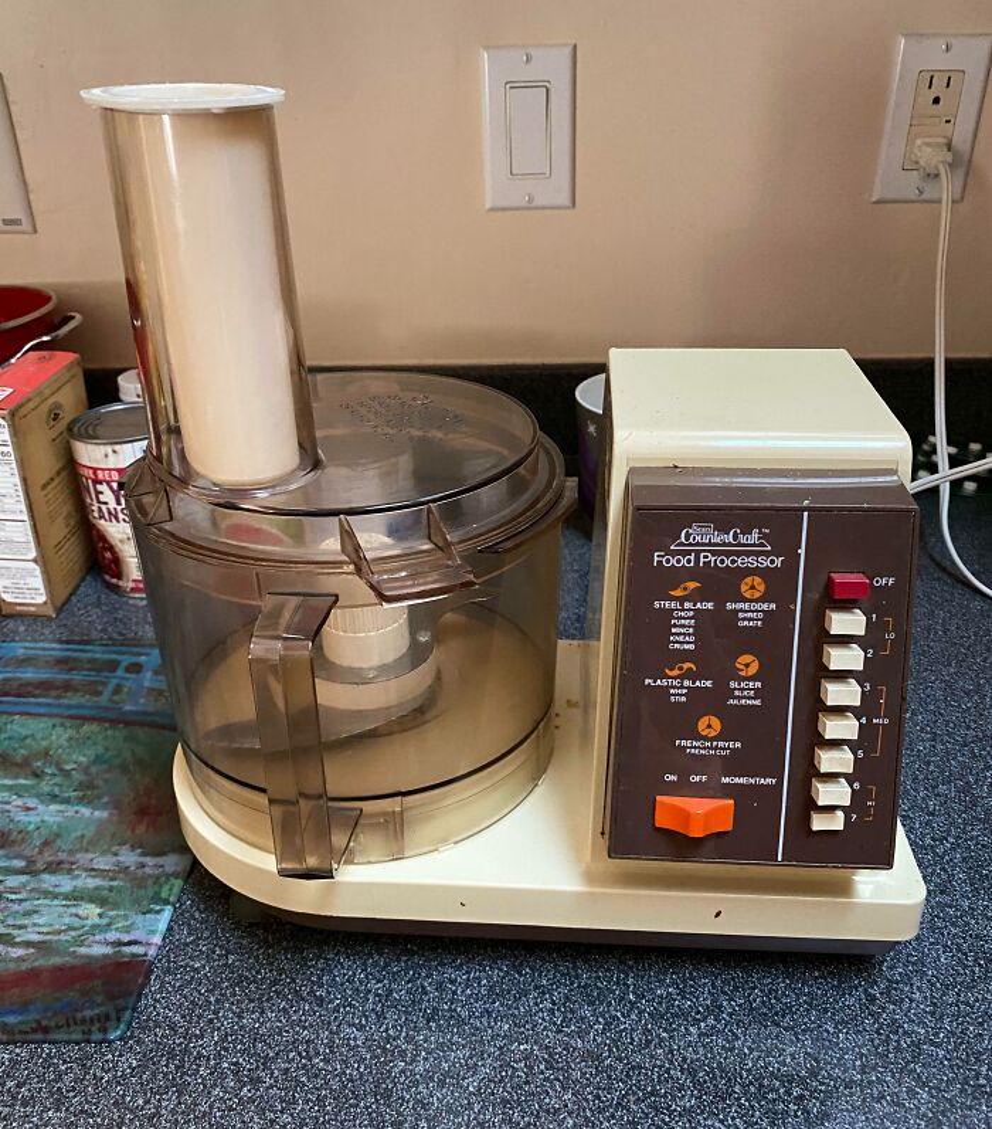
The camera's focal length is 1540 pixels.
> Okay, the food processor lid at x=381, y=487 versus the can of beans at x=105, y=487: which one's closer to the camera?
The food processor lid
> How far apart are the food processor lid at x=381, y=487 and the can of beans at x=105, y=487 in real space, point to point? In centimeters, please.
28.8 centimeters
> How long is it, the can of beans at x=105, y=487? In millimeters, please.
111 millimeters
